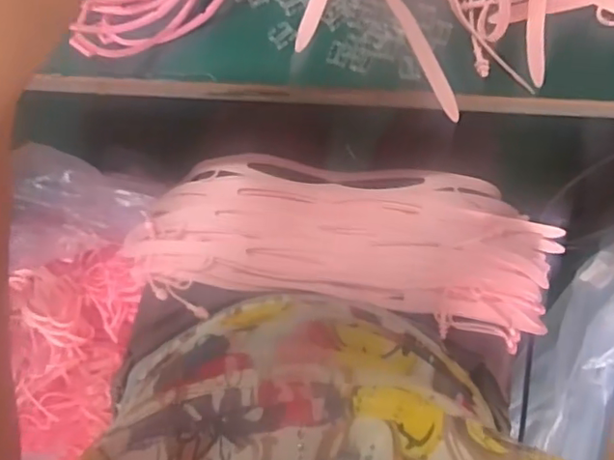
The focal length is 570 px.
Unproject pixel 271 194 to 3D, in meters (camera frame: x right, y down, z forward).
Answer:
(-0.034, -0.034, 0.560)

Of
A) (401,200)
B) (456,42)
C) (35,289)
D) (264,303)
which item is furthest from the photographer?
(35,289)

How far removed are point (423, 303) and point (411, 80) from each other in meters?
0.20

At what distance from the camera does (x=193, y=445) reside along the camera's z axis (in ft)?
0.90

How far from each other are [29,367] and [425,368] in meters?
0.76

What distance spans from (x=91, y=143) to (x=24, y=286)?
0.28 metres

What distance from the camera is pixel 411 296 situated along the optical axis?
20.71 inches

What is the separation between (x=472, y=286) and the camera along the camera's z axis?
52.4cm

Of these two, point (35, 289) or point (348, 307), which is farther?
point (35, 289)

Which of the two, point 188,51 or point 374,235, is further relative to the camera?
point 374,235

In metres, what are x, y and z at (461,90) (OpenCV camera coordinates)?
(0.119, -0.107, 0.441)

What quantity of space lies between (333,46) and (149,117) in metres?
0.75

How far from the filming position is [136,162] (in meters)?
1.14

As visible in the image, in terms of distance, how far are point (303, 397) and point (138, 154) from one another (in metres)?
0.90

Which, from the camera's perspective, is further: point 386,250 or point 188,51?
point 386,250

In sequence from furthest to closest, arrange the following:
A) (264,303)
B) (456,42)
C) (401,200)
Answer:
(401,200) → (264,303) → (456,42)

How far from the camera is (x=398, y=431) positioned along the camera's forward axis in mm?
313

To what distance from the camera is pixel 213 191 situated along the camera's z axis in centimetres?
55.9

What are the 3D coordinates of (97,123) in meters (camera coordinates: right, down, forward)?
(-0.387, -0.197, 1.060)

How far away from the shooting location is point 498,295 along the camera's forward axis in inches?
21.08

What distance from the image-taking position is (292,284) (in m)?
0.53

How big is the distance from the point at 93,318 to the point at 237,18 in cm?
73.9

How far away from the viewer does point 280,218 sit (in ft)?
1.79
